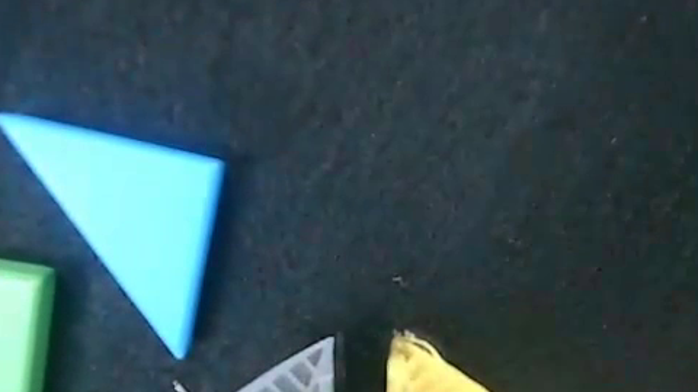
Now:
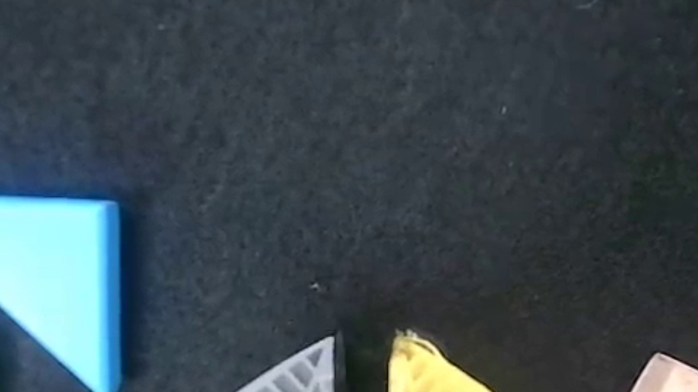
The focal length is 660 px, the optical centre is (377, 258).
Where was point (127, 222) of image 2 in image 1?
[227, 184]
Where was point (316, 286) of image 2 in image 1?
[398, 280]
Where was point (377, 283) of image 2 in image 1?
[458, 287]
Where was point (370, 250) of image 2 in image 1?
[458, 253]
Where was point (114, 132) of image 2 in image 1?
[233, 90]
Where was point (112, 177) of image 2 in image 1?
[222, 136]
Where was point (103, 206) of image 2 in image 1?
[215, 165]
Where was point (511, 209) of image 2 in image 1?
[601, 238]
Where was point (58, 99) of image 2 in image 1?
[184, 46]
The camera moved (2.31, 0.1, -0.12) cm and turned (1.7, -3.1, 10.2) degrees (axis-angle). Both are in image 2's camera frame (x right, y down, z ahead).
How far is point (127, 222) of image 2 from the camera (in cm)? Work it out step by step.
In image 1: (227, 184)
Lens distortion: small
Without the rotation = (227, 184) rotated by (-1.7, 3.1, -10.2) degrees = (255, 229)
Parallax in x = 255 - 127 = 128 px
Pixels from centre = 255 - 377 = -122 px
Depth = (focal length × move right - pixels from centre × move ahead) / parallax = (660 × 2.31 - (-122) × (-0.12)) / 128 = (1524.6 - 14.64) / 128 = 1509.96 / 128 = 11.8 cm
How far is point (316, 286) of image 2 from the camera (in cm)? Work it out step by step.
In image 1: (398, 280)
Lens distortion: small
Without the rotation = (398, 280) rotated by (-1.7, 3.1, -10.2) degrees = (439, 292)
Parallax in x = 439 - 316 = 123 px
Pixels from centre = 439 - 377 = 62 px
Depth = (focal length × move right - pixels from centre × move ahead) / parallax = (660 × 2.31 - 62 × (-0.12)) / 123 = (1524.6 - (-7.44)) / 123 = 1532.04 / 123 = 12.5 cm
